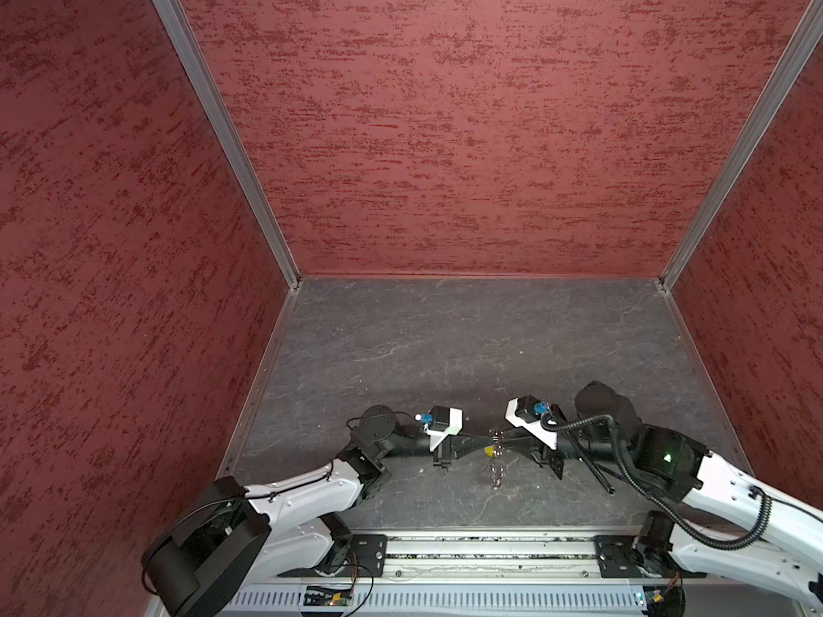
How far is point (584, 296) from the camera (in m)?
1.202
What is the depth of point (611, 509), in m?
0.813
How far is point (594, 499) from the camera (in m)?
0.829
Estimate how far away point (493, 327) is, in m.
1.127
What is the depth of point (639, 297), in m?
1.203
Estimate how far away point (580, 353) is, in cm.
106.8
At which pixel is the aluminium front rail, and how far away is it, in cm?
(577, 553), 76.6 cm
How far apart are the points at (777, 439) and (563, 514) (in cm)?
49.1
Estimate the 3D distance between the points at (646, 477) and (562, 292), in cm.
76.6
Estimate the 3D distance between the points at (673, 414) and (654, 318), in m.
0.318
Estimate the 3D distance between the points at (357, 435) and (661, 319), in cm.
94.7
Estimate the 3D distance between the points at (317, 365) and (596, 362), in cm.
73.9
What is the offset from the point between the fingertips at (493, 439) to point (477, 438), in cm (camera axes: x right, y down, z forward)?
-2.8, -0.7, -1.6
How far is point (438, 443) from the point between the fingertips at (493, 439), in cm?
10.4
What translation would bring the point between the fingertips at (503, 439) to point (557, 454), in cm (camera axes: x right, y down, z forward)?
7.4, 0.0, -7.7
